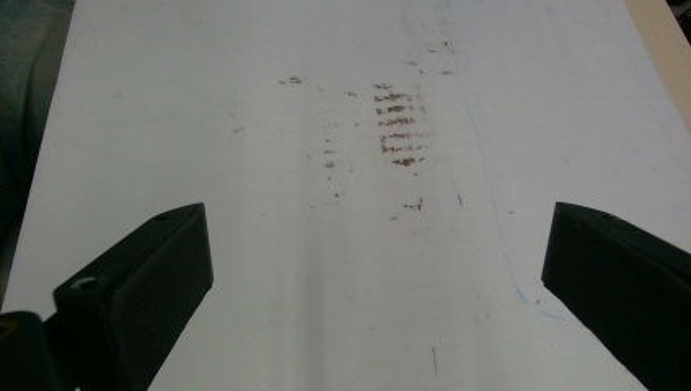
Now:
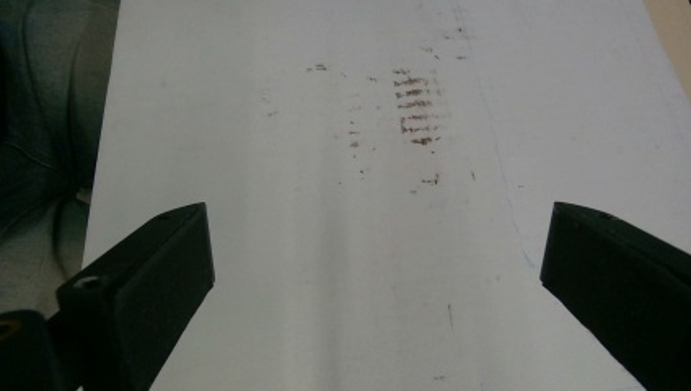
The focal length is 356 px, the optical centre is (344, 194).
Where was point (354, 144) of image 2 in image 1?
[329, 164]
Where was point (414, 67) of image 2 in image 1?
[397, 82]
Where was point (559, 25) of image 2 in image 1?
[549, 41]
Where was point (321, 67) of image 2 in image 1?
[296, 80]
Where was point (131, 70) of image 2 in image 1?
[81, 80]
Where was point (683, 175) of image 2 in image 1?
[683, 200]
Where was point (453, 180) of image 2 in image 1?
[438, 204]
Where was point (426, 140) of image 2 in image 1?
[408, 161]
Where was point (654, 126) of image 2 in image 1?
[650, 147]
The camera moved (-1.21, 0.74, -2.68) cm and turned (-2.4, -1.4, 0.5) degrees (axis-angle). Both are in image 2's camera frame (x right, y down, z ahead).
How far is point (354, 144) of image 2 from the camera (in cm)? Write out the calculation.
Same point in image 1: (329, 164)
Lens distortion: small
Without the rotation = (329, 164) rotated by (2.4, 1.4, -0.5) degrees = (337, 149)
Disparity in x = 337 - 354 = -17 px
Pixels from centre = 337 - 344 = -7 px
Depth = (focal length * move right - pixels from centre * move ahead) / disparity = (356 * (-1.21) - (-7) * (-2.68)) / (-17) = (-430.76 - 18.76) / (-17) = -449.52 / (-17) = 26.4 cm
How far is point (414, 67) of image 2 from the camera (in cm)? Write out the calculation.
Same point in image 1: (397, 82)
Lens distortion: small
Without the rotation = (397, 82) rotated by (2.4, 1.4, -0.5) degrees = (406, 64)
Disparity in x = 406 - 414 = -8 px, too small to triangulate
Estimated depth: about 30.3 cm
